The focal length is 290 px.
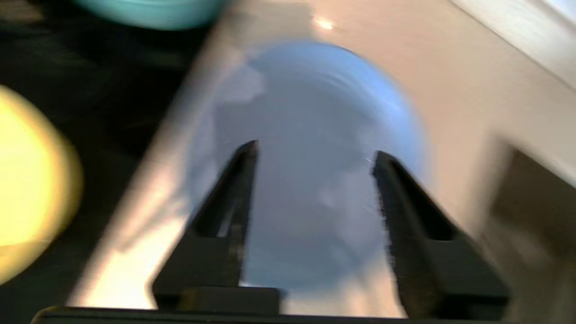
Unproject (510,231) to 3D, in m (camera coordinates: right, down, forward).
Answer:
(0.214, 0.062, 0.285)

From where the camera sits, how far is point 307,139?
0.764 ft

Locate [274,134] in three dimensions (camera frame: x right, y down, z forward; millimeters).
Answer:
(-11, -25, 223)

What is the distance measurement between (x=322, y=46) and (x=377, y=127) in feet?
0.262

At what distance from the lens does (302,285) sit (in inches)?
8.63

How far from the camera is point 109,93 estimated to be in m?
0.203

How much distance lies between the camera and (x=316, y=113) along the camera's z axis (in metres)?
0.235

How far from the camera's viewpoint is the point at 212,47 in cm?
21.7

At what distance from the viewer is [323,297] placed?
0.234 meters

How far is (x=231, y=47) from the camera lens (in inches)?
8.59

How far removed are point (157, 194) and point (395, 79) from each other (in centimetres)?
21.3

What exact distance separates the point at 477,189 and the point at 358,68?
161 mm

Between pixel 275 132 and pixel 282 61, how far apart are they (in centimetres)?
5.3

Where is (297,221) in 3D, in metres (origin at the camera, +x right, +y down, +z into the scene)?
(0.006, 0.042, 0.229)

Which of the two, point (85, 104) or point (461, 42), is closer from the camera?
point (85, 104)

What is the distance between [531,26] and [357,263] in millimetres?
301

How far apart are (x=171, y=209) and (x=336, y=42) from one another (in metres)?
0.182

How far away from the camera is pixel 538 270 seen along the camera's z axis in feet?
0.953

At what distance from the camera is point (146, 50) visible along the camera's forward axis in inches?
8.31

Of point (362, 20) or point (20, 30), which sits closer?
point (20, 30)

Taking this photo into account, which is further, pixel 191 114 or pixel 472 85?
pixel 472 85
